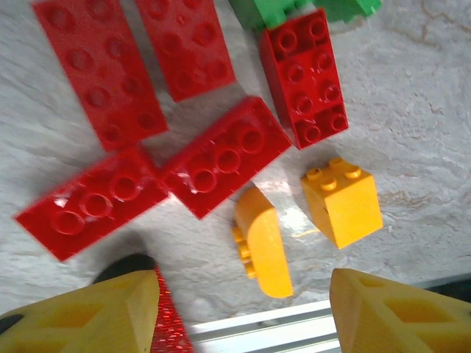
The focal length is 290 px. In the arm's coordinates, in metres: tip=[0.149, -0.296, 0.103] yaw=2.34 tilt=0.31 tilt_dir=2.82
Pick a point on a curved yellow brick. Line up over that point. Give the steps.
Curved yellow brick: at (257, 235)
Where the gripper would land: (209, 207)
Offset right in the image ≈ 0.024 m
Offset up in the image ≈ -0.015 m
Image right, in the arm's axes = (cos(yaw), sin(yaw)) = (cos(2.34), sin(2.34)) = (-0.696, 0.718)
Image up, in the arm's axes = (-sin(yaw), cos(yaw)) = (-0.718, -0.696)
Move = offset right * image right + offset up * image up = 0.024 * (-0.696, 0.718) + (-0.015) * (-0.718, -0.696) = (-0.006, 0.028) m
Target = tip + move = (0.149, -0.296) + (-0.006, 0.028) = (0.143, -0.268) m
Distance to move = sqrt((-0.006)^2 + 0.028^2) = 0.029 m
Lined up already (within 0.02 m)? 0.029 >= 0.02, so no
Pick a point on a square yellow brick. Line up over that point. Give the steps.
Square yellow brick: at (339, 190)
Where the gripper would land: (209, 207)
Offset right in the image ≈ 0.071 m
Offset up in the image ≈ 0.006 m
Image right, in the arm's axes = (cos(yaw), sin(yaw)) = (cos(2.34), sin(2.34)) = (-0.696, 0.718)
Image up, in the arm's axes = (-sin(yaw), cos(yaw)) = (-0.718, -0.696)
Move = offset right * image right + offset up * image up = 0.071 * (-0.696, 0.718) + 0.006 * (-0.718, -0.696) = (-0.054, 0.047) m
Target = tip + move = (0.149, -0.296) + (-0.054, 0.047) = (0.095, -0.249) m
Distance to move = sqrt((-0.054)^2 + 0.047^2) = 0.072 m
Lined up already (within 0.02 m)? 0.072 >= 0.02, so no
